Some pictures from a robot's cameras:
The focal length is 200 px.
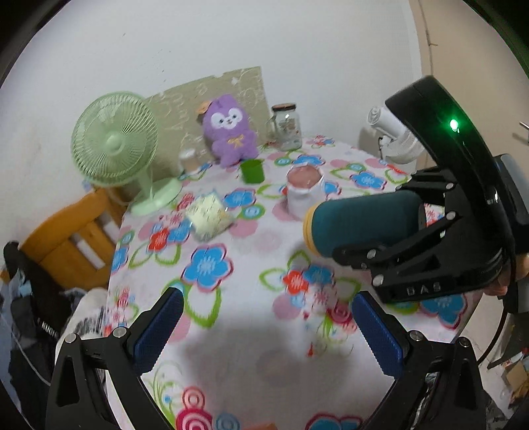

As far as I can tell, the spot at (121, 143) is 12.2 inches from the camera.
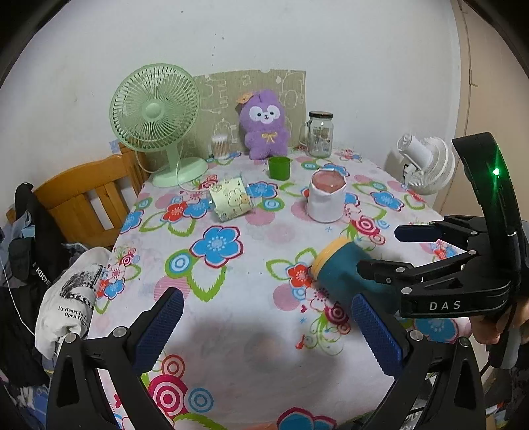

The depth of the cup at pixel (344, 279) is 7.8 inches.
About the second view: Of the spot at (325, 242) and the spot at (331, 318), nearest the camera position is the spot at (331, 318).
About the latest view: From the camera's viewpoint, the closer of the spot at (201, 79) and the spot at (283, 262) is the spot at (283, 262).
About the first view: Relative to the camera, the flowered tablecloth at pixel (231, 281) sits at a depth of 10.9 inches.
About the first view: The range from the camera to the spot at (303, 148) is 22.7 inches.
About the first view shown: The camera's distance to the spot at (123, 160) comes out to 13.3 inches.
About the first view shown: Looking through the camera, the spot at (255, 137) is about 22.3 inches away.
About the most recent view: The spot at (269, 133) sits 21.3 inches from the camera.
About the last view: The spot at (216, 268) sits 11.0 inches from the camera.
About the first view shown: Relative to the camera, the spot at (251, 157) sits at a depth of 22.6 inches.
